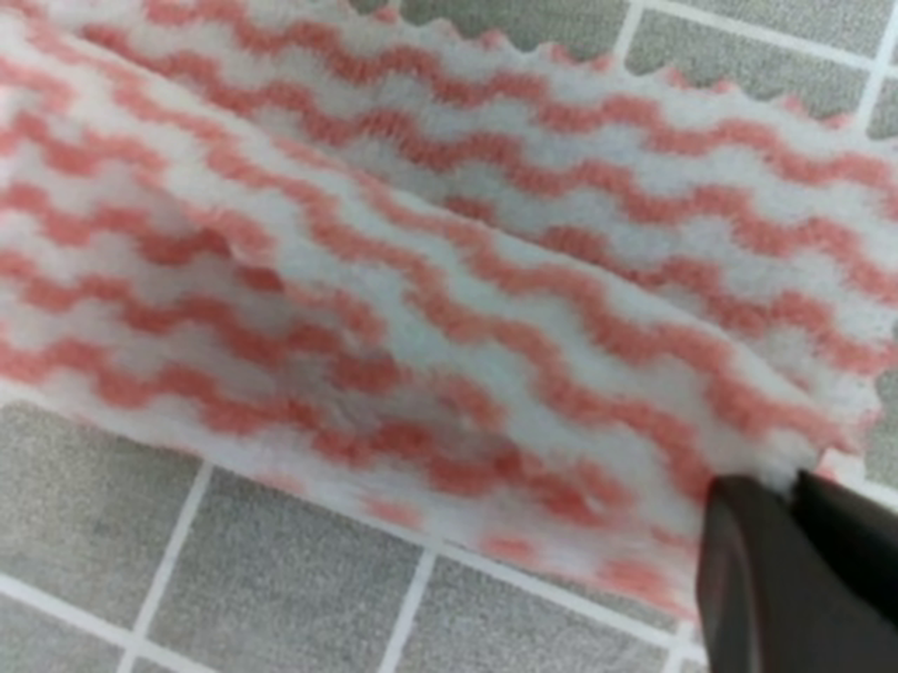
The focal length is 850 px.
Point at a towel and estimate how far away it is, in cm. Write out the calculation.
Position in the image: (316, 316)
Edges: (348, 514), (490, 32)
Span in pixels = √((490 − 348)² + (514 − 32)²) = 502 px
Real span ≈ 10.2 cm
Distance = focal length × real span / span in pixels = 850 × 10.2 / 502 = 17.3 cm
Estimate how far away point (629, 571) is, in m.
0.145
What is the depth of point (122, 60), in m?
0.180
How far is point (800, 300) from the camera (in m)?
0.159
